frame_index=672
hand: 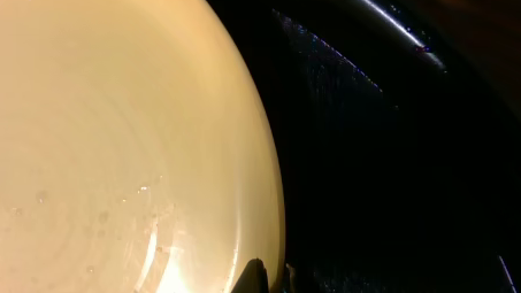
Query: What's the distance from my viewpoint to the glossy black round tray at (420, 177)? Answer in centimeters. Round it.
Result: About 11 centimeters.
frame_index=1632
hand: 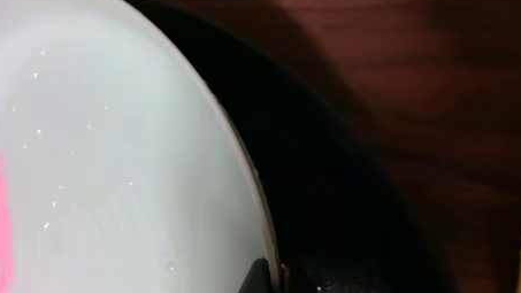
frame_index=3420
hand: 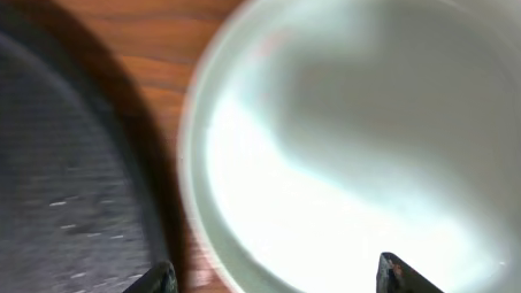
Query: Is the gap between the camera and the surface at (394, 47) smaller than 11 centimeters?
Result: No.
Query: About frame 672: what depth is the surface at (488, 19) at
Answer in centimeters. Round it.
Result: About 11 centimeters.
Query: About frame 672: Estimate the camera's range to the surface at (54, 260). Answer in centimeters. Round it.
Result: About 12 centimeters.
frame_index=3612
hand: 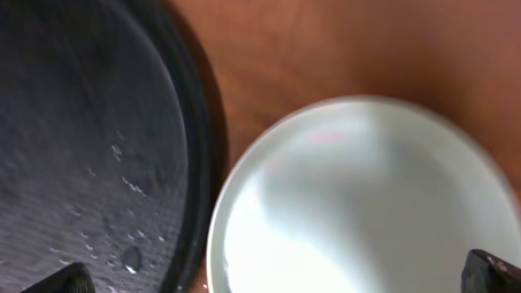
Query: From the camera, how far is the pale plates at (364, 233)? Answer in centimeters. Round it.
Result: About 24 centimeters.
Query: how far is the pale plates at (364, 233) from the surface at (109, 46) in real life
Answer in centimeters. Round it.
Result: About 21 centimeters.
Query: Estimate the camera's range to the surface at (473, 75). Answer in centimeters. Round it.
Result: About 28 centimeters.
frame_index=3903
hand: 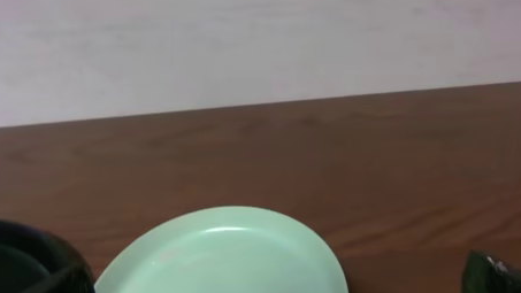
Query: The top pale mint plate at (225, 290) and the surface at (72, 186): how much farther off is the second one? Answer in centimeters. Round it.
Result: About 15 centimeters.
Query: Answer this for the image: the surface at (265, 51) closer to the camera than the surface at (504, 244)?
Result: No.
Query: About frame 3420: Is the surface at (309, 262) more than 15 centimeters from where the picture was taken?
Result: Yes.
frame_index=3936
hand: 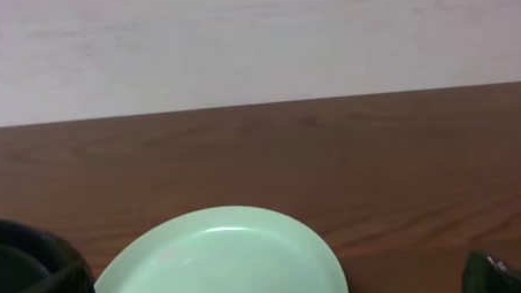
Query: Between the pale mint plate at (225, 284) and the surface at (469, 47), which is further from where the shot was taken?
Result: The surface at (469, 47).
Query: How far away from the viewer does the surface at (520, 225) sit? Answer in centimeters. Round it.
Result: About 34 centimeters.
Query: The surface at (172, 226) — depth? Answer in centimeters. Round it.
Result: About 33 centimeters.
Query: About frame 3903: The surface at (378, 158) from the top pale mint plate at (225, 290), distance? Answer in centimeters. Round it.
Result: About 26 centimeters.
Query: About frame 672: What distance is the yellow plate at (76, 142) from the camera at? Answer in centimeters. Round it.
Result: About 12 centimeters.
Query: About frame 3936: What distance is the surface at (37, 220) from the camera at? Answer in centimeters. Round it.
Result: About 39 centimeters.
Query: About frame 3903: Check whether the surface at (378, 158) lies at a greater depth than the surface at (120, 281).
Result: Yes.
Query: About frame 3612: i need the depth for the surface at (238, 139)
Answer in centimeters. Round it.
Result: About 25 centimeters.
